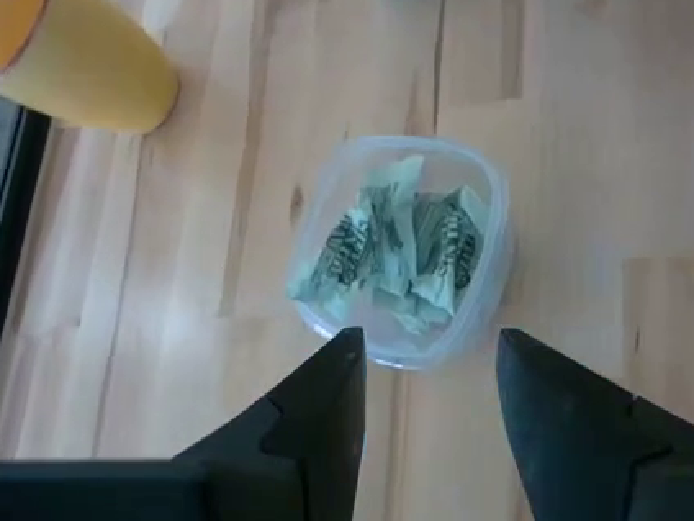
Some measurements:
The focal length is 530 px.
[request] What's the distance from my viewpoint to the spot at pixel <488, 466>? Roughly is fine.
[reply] approx. 22 centimeters
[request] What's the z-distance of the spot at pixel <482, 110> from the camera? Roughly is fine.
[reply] approx. 26 centimeters
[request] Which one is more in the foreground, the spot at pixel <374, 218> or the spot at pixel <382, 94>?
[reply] the spot at pixel <374, 218>
